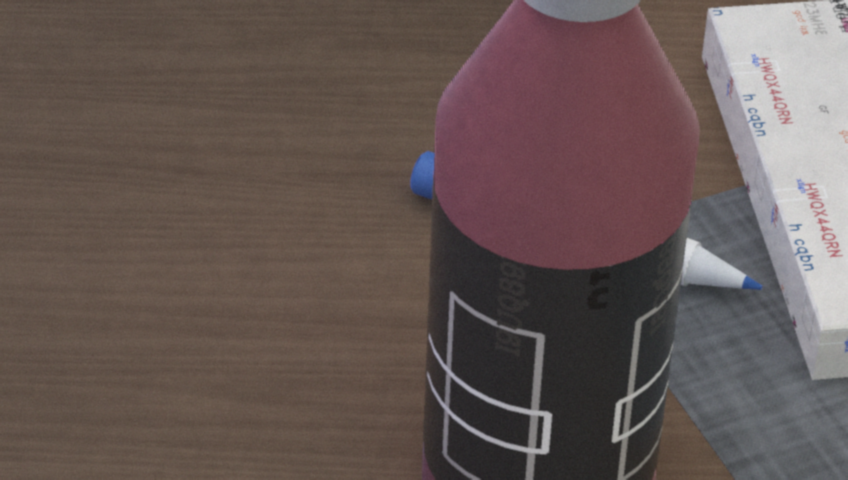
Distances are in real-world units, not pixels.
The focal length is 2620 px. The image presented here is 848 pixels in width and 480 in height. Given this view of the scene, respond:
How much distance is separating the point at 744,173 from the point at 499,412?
0.586 feet

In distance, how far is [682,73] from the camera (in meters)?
0.833

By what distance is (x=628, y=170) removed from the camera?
59.6 centimetres

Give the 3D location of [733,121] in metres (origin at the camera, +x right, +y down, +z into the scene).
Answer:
(0.095, -0.036, 0.802)

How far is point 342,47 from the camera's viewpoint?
33.01 inches

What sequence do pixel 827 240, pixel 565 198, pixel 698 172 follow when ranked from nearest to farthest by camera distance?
pixel 565 198, pixel 827 240, pixel 698 172

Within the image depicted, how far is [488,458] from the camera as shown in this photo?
65.9cm

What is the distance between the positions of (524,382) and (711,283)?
134 mm

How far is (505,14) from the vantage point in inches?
23.67

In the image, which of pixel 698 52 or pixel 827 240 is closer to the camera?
pixel 827 240

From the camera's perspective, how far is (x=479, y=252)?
615 millimetres

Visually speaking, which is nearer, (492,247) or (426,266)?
(492,247)

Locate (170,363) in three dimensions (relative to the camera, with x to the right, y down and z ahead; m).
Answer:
(-0.071, 0.035, 0.734)

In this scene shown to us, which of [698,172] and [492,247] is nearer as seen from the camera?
[492,247]

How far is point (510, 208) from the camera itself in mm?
600

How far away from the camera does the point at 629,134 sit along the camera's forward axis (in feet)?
1.950

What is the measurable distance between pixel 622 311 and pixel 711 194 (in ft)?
0.578

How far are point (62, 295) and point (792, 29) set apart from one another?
0.242 meters

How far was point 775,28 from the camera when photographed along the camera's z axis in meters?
0.817

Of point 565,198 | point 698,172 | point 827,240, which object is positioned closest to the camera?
point 565,198

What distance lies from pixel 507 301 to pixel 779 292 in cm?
16.4

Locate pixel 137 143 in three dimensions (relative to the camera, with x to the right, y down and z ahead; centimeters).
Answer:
(-8.8, -3.0, 80.2)

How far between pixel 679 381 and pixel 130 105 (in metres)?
0.199
